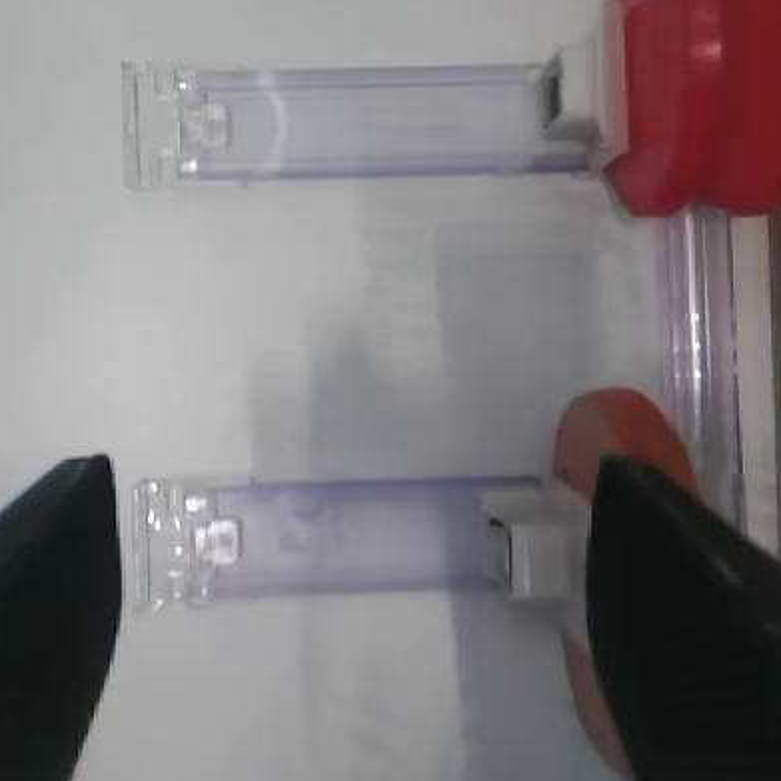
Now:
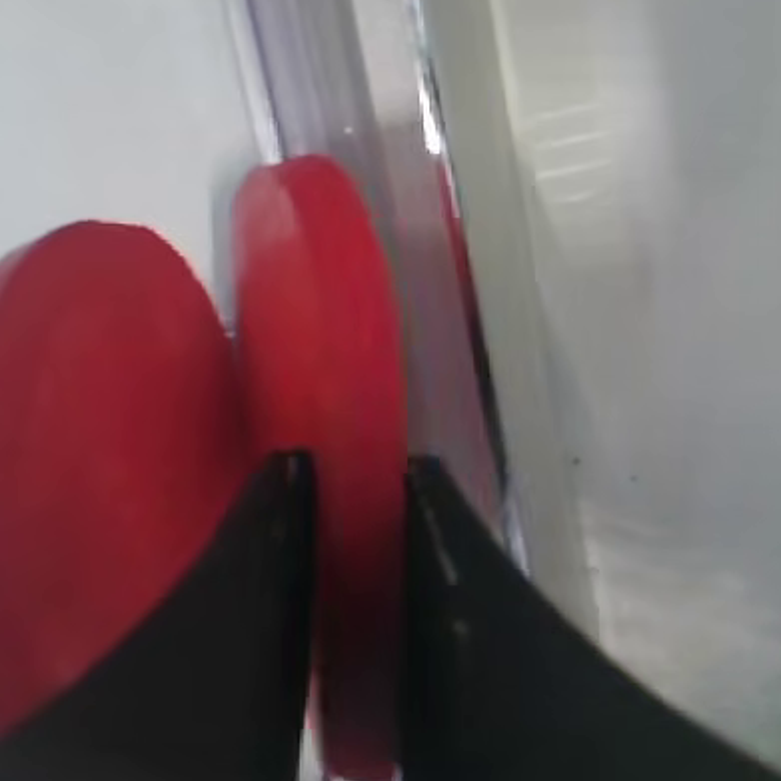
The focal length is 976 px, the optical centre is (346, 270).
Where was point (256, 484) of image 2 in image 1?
on the gripper
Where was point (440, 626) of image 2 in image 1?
on the gripper
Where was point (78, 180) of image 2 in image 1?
out of view
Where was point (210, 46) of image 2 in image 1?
out of view
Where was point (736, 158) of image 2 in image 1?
out of view
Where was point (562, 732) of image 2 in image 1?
on the gripper
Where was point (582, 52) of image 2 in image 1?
out of view
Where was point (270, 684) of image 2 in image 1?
on the gripper
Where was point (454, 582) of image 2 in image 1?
on the gripper
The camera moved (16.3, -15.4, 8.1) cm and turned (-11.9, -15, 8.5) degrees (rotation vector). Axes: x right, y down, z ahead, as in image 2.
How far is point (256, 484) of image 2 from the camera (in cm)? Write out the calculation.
In image 1: it moves with the camera, so can't triangulate
Depth by eye ≈ 10.6 cm
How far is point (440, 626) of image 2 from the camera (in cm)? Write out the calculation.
In image 1: it moves with the camera, so can't triangulate
Depth by eye ≈ 8.0 cm
